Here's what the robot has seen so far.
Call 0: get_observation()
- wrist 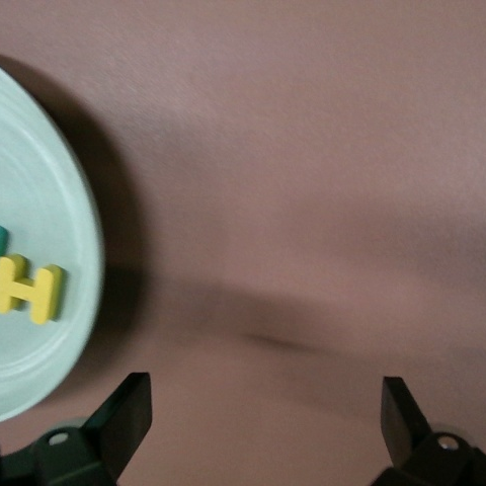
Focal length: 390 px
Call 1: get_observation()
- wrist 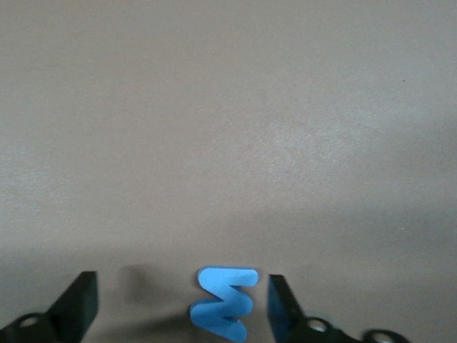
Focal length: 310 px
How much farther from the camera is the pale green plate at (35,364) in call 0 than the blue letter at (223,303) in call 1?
5.1 cm
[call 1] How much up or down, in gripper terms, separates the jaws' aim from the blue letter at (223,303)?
Down 0.5 cm
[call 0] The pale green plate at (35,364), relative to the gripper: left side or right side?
Left
